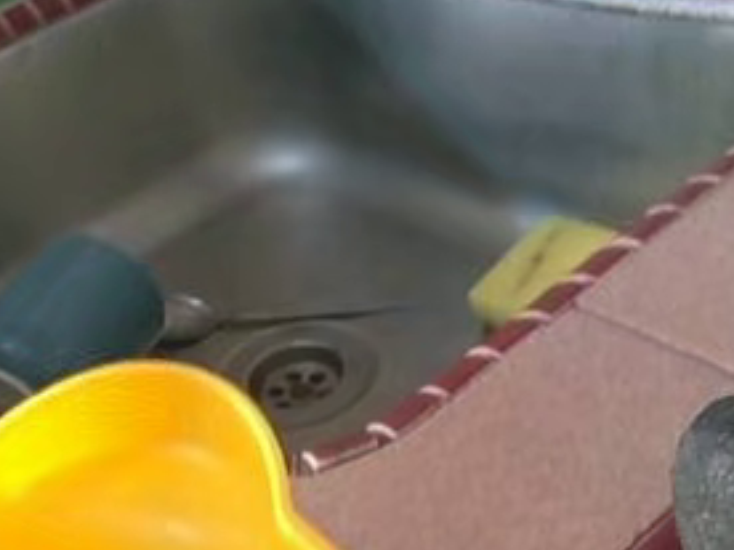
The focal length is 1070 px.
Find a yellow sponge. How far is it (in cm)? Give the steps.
Position in the image: (554, 245)
Endpoints: (476, 314), (585, 221)
Apparent size = sqrt((585 - 476)**2 + (314 - 221)**2) = 143 px
Physical size ~ 7.1 cm
Depth = focal length * physical size / apparent size = 1070 * 7.1 / 143 = 53.1 cm
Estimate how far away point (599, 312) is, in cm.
28.6
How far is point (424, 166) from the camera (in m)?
0.61
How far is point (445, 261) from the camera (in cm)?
58.7
